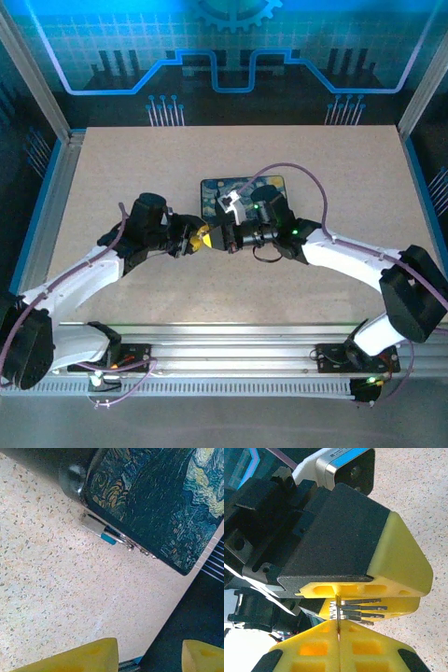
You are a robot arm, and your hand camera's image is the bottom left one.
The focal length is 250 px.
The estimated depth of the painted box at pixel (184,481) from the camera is 17.3 cm.
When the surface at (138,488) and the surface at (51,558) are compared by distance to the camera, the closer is the surface at (138,488).
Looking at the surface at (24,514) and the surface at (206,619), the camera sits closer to the surface at (24,514).
